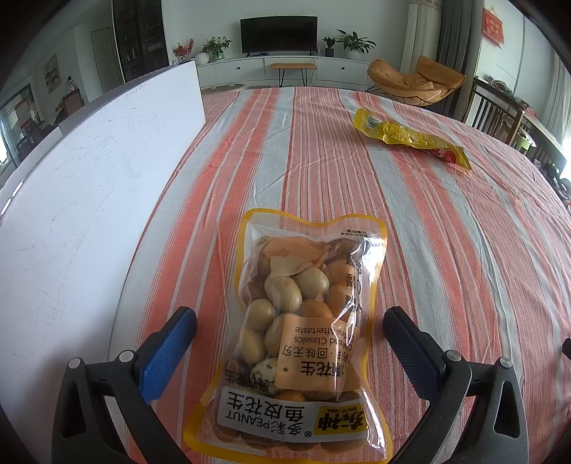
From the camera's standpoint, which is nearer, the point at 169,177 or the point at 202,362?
the point at 202,362

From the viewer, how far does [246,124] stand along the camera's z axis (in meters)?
0.252

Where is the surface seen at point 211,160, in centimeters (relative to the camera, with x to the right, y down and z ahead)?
(-7.7, -8.6, 20.2)

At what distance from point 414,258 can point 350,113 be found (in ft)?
0.829

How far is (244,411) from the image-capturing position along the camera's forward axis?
2.47 inches

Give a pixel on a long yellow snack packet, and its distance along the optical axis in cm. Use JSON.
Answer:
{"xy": [410, 141], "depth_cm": 20.7}

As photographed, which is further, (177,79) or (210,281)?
(177,79)

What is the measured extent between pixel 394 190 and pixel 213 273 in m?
0.159

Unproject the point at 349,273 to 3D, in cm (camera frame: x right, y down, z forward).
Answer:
(3.0, 1.4, 10.4)

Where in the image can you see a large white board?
(82, 200)

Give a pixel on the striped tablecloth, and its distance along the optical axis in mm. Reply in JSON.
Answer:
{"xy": [446, 250], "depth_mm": 135}

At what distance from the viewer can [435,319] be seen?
4.18 inches

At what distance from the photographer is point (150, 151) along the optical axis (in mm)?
148

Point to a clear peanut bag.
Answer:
(303, 328)

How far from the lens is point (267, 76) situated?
1.923m

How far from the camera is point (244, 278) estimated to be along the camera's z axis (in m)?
0.104

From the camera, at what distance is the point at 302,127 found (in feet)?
0.788

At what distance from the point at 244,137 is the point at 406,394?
0.889 feet

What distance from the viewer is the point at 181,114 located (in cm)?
19.1

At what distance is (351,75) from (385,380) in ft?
8.849
